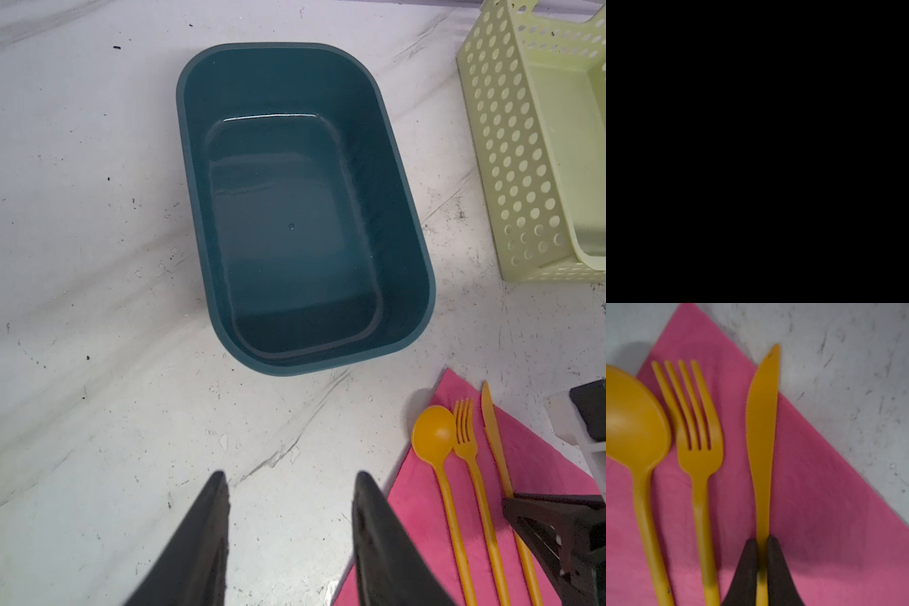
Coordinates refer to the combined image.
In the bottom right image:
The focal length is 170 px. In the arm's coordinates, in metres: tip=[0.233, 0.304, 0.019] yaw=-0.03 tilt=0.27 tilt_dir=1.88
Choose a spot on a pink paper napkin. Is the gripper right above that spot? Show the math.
Pink paper napkin: pixel (835, 513)
Spot straight below the gripper: (758, 546)
Error right in the picture ≈ 0.039 m
Error up in the picture ≈ 0.021 m
Picture right, in the arm's axes = (cos(yaw), sin(yaw)) = (cos(-0.03), sin(-0.03)) = (1.000, -0.030)
Picture up, in the arm's axes = (-sin(yaw), cos(yaw)) = (0.030, 1.000)
Move = error right · picture right + error up · picture up = 0.039 · (1.000, -0.030) + 0.021 · (0.030, 1.000) = (0.040, 0.020) m
New position = tip + move = (0.233, 0.304) + (0.040, 0.020) = (0.273, 0.324) m
Distance to move = √(0.040² + 0.020²) = 0.045 m
Lined up (within 0.02 m)? 0.045 ≥ 0.02, so no
